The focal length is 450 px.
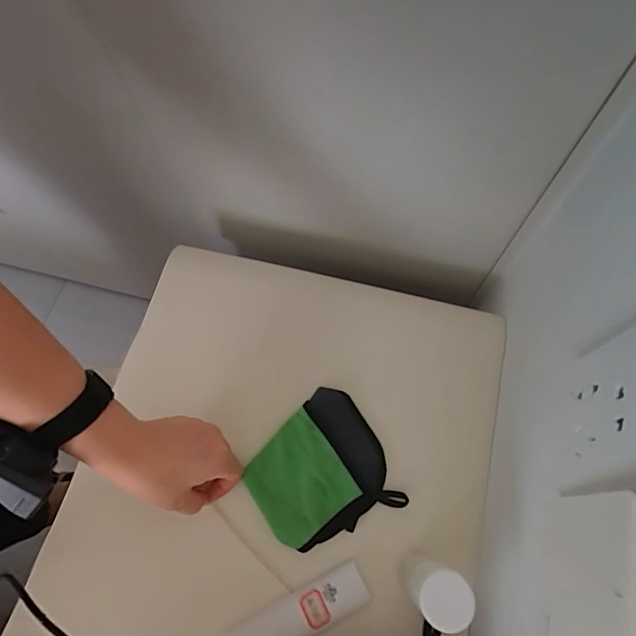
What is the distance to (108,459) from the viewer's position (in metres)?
0.341

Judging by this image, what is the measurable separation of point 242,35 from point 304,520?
385 millimetres

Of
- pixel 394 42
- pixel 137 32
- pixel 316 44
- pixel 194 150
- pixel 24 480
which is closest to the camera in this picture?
pixel 394 42

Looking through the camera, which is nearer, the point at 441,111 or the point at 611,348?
the point at 611,348

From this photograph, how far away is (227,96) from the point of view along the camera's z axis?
1.247 feet

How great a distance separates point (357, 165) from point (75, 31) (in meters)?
0.272

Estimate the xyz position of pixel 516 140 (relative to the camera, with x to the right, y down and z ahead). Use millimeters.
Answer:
(156, -140, 354)

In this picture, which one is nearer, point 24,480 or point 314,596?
point 24,480

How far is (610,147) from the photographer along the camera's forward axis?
1.158 feet

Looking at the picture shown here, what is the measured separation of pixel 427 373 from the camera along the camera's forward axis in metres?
0.503

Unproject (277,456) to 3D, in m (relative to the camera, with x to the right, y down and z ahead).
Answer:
(-0.039, 0.134, 0.436)

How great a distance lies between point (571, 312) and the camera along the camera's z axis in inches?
20.54

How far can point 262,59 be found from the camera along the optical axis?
30.0 centimetres

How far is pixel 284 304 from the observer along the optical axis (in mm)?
539

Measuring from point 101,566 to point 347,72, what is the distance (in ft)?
1.539

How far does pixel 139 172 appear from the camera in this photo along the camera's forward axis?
0.570 m

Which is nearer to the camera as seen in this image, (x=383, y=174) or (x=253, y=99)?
(x=253, y=99)

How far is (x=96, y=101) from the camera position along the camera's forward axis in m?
0.470

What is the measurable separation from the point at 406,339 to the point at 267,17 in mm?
358

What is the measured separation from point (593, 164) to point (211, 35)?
313 mm

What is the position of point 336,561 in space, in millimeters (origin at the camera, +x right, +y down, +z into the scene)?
(16, 221, 409)

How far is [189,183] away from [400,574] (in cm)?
48.3

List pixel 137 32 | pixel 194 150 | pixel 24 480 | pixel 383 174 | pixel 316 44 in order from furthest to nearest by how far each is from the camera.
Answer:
pixel 194 150
pixel 383 174
pixel 137 32
pixel 24 480
pixel 316 44
